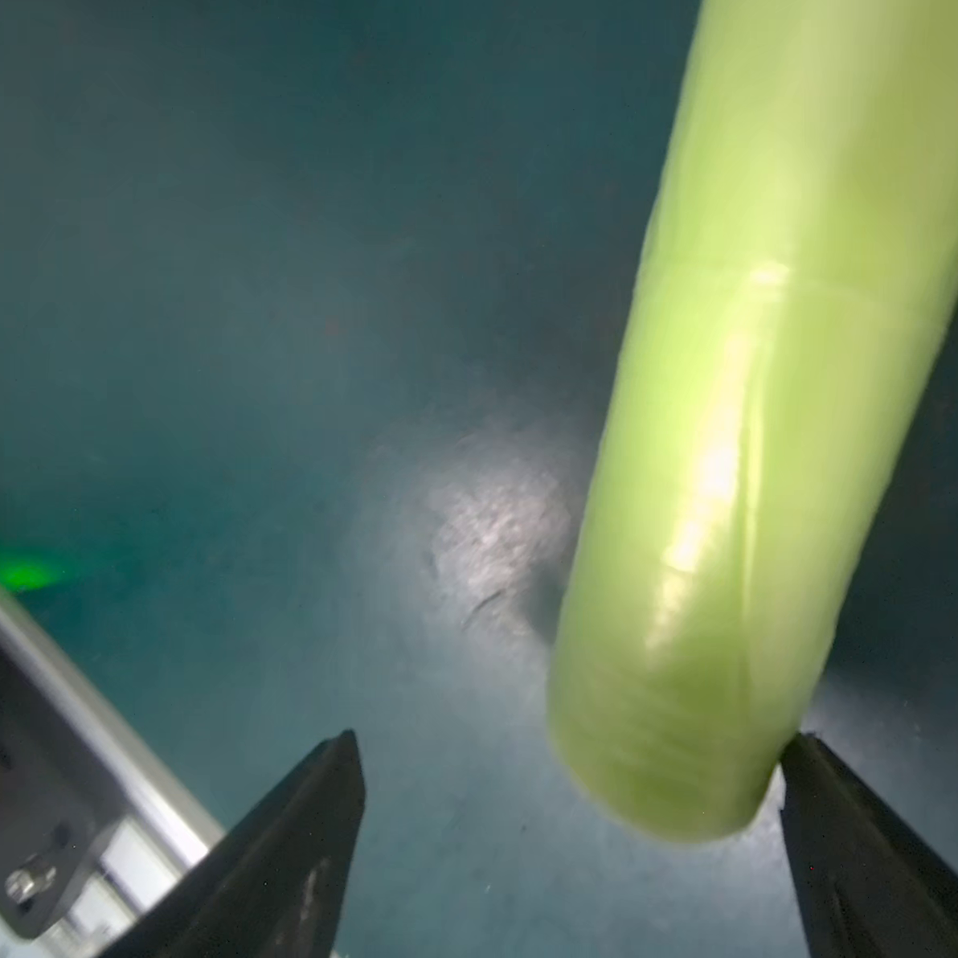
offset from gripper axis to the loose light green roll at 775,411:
right 2.6 cm, up 6.1 cm
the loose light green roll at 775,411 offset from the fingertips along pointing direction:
0.9 cm
